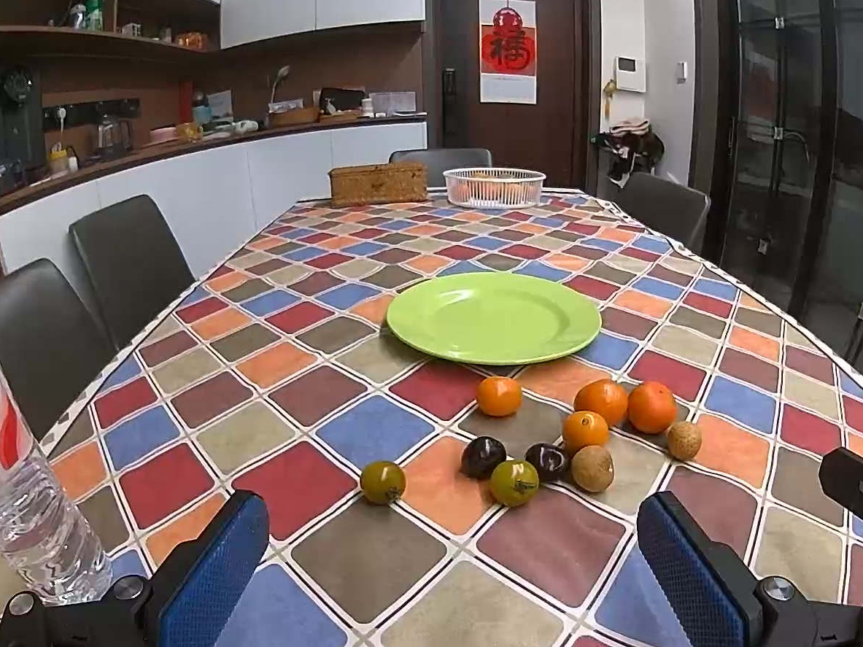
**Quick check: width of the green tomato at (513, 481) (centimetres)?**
2.9

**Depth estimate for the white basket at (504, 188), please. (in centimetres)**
101.5

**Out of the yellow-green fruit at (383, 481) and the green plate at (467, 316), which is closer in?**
yellow-green fruit

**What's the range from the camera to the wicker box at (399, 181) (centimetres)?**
108.7

